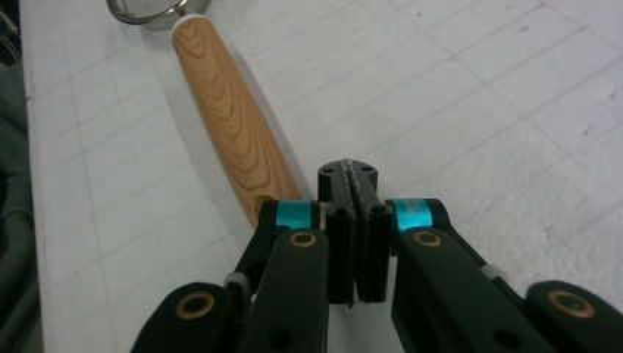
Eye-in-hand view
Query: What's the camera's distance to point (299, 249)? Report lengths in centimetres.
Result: 6.3 cm
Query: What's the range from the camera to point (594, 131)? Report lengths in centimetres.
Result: 11.0 cm
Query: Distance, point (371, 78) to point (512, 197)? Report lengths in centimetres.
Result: 7.2 cm
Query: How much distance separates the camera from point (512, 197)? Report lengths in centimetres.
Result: 10.5 cm
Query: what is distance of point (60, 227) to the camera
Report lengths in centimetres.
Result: 13.7 cm
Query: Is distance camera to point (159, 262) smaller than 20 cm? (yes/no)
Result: yes
